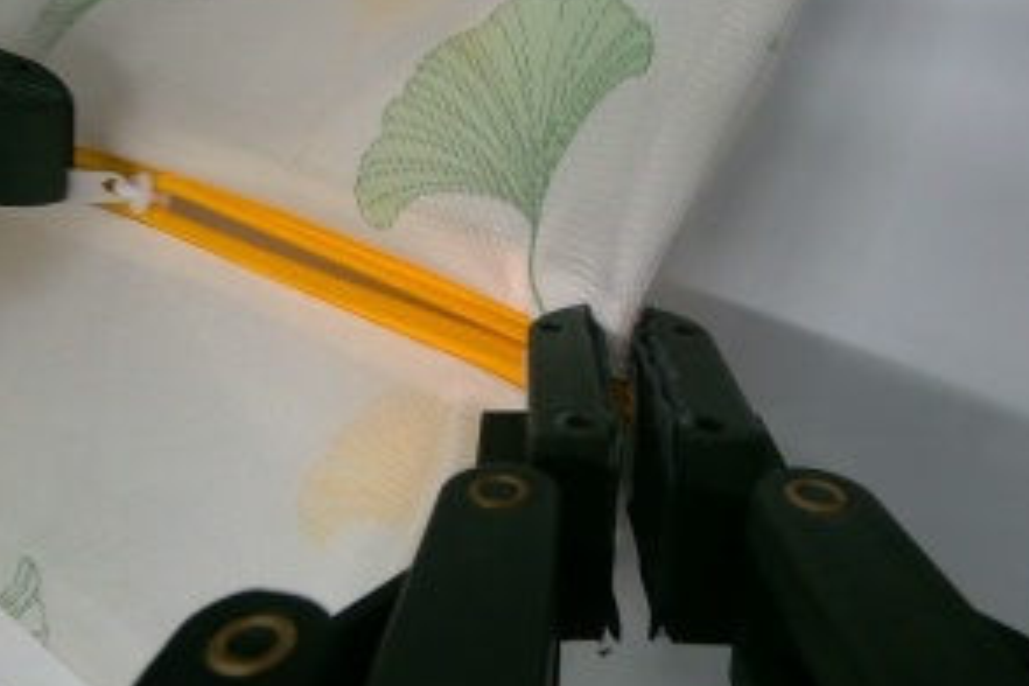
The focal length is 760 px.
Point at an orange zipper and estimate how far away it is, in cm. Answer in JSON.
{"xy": [323, 264], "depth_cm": 14.6}
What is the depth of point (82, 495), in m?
0.156
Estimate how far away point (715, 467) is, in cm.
7.1
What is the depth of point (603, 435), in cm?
7.2
